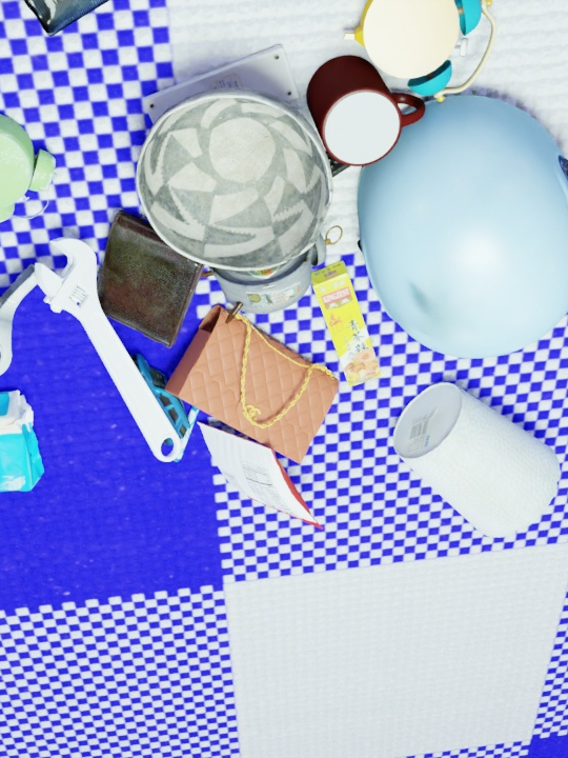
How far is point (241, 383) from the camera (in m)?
1.030
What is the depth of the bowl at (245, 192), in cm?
88.6
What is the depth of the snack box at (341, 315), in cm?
105.7
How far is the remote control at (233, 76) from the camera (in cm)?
89.1
